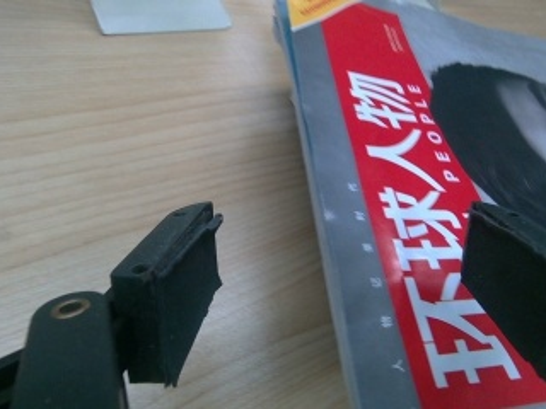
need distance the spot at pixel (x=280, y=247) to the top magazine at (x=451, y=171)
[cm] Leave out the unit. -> 8.1
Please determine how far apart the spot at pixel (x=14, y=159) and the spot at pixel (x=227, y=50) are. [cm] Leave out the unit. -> 13.9
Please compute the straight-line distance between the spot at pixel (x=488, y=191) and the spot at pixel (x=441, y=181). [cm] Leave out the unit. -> 2.1
